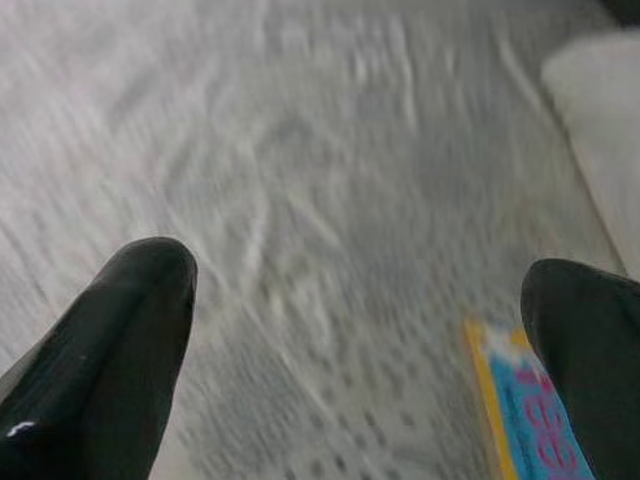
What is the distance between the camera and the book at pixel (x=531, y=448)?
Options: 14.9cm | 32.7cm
32.7cm
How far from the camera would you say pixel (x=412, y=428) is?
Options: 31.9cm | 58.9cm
31.9cm
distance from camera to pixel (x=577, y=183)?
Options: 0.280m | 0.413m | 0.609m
0.609m
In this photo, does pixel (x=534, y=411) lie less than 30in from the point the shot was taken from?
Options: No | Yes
Yes
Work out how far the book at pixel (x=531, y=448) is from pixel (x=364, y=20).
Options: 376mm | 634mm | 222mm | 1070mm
634mm
